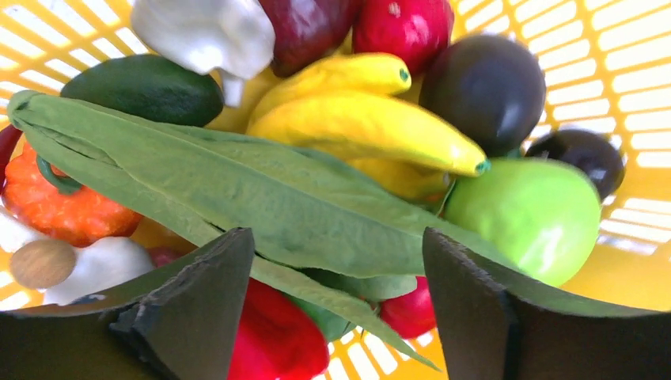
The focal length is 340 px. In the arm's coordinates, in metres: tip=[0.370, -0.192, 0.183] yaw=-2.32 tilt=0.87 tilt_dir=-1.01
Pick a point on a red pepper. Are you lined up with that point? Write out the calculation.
Red pepper: at (406, 312)
Where the gripper would land if lowered straight down: (329, 234)
Error right in the picture ≈ 0.057 m
Error up in the picture ≈ -0.054 m
Picture right, in the arm's axes = (cos(yaw), sin(yaw)) = (cos(-2.32), sin(-2.32)) = (-0.681, -0.732)
Picture up, in the arm's axes = (-sin(yaw), cos(yaw)) = (0.732, -0.681)
Move = error right × picture right + error up × picture up = 0.057 × (-0.681, -0.732) + (-0.054) × (0.732, -0.681) = (-0.078, -0.005) m
New position = tip + move = (0.370, -0.192) + (-0.078, -0.005) = (0.292, -0.197) m
Distance to move = √((-0.078)² + (-0.005)²) = 0.078 m
Lined up (within 0.02 m)? 0.078 ≥ 0.02, so no
